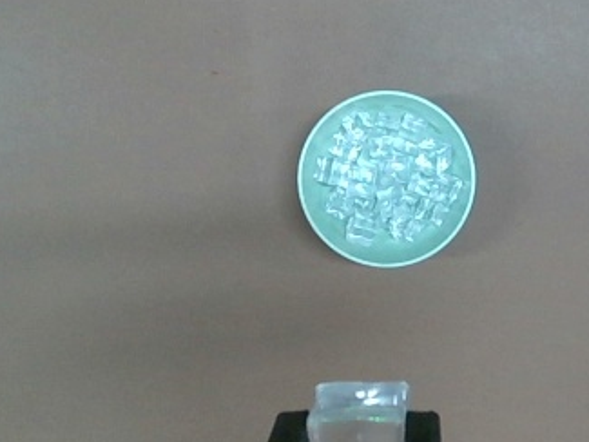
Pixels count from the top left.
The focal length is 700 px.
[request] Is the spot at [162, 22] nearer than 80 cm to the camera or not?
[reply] Yes.
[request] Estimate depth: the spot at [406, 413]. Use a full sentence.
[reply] The distance between the lens and the spot at [406, 413] is 15.1 cm.
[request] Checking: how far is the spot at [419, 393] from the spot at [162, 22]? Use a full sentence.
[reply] The vector from the spot at [419, 393] to the spot at [162, 22] has a length of 37.9 cm.
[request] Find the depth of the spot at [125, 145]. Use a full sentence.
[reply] Looking through the camera, the spot at [125, 145] is about 60.9 cm away.
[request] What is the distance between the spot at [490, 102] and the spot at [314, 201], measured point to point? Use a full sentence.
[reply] The Euclidean distance from the spot at [490, 102] to the spot at [314, 201] measures 16.4 cm.
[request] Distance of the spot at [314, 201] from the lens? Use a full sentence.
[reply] The spot at [314, 201] has a depth from the camera of 55.7 cm.
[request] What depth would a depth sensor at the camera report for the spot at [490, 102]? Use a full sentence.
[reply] The spot at [490, 102] lies at roughly 55.4 cm from the camera.
